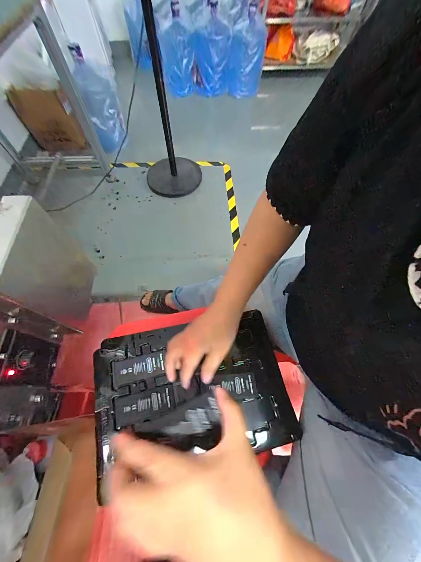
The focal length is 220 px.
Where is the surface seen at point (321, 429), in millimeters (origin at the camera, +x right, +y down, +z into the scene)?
(189, 252, 371)

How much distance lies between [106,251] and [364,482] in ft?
3.979

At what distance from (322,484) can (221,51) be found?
7.652 ft

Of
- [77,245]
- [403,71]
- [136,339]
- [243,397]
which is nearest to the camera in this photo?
[403,71]

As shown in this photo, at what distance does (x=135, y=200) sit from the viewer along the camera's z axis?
51.36 inches

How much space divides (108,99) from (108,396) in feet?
5.432

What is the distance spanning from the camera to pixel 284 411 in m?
0.383

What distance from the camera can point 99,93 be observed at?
1.267m

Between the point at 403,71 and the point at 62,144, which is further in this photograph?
the point at 62,144

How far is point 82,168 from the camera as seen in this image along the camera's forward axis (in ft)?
4.274

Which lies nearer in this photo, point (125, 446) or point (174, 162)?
point (125, 446)

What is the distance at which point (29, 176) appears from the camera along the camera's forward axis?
52.75 inches

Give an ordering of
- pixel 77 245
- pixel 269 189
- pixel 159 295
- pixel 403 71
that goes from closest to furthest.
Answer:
pixel 403 71, pixel 269 189, pixel 159 295, pixel 77 245

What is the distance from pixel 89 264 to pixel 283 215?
1076mm

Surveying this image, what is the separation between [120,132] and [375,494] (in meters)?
1.903

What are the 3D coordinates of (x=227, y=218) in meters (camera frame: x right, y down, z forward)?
(0.105, -0.374, 1.310)

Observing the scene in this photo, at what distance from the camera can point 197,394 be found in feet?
1.264

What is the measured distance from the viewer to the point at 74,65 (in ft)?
3.680

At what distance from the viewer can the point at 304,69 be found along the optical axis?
6.105 feet

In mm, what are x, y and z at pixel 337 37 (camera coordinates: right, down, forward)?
(1043, -1993, 1790)

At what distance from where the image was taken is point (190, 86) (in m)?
1.791

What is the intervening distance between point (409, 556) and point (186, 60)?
2212 mm

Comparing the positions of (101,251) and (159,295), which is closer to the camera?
(159,295)
